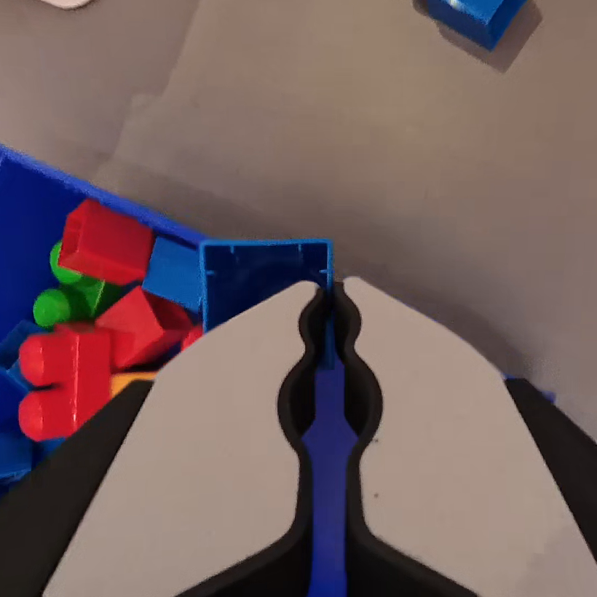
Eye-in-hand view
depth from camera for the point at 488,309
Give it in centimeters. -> It's 29.4cm away.
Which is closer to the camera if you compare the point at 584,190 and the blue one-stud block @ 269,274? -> The blue one-stud block @ 269,274 is the nearer one.
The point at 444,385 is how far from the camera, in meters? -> I'd estimate 0.092m.
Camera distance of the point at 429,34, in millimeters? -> Approximately 307mm.
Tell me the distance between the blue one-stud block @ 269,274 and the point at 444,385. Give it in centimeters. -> roughly 6.2cm
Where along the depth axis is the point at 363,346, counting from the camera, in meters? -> 0.102m or so.
